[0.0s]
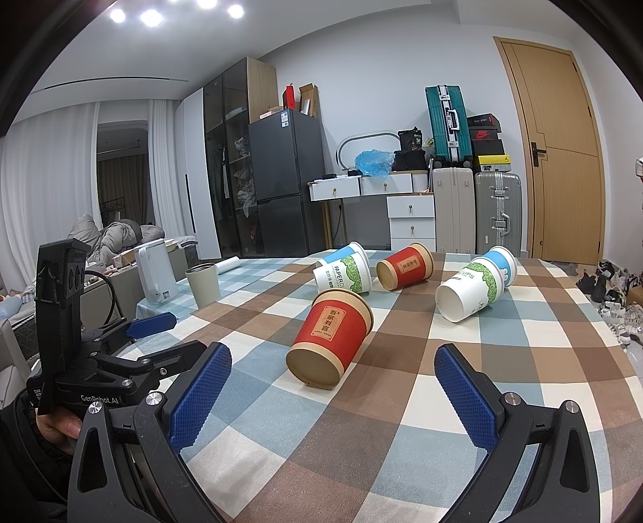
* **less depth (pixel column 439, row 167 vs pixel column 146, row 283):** pixel column 146, row 283
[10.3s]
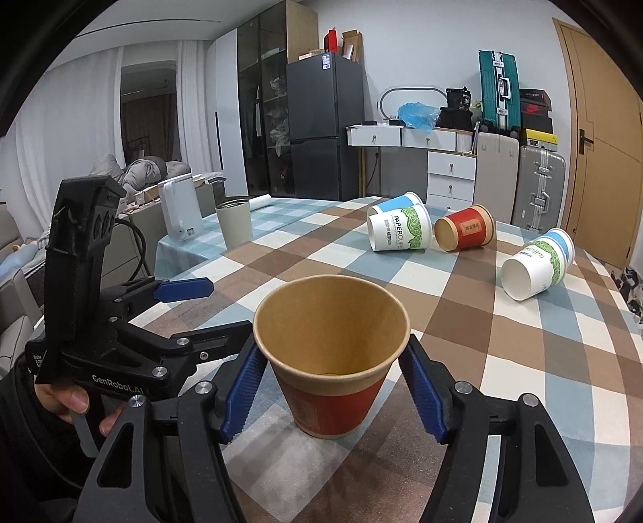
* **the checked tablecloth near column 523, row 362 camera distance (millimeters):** 174
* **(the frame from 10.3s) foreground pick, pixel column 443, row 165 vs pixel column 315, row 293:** pixel column 315, row 293
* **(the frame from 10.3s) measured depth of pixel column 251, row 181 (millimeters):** 3580
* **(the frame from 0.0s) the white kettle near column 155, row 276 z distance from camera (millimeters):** 755
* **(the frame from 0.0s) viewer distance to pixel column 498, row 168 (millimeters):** 1422
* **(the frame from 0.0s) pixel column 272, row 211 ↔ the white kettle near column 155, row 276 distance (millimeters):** 2003
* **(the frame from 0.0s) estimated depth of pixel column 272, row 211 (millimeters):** 2620
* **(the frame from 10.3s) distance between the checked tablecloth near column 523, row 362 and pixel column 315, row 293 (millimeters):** 207
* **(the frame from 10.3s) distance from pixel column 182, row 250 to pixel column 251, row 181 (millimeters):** 3314
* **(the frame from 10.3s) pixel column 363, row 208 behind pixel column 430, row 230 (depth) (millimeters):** 247
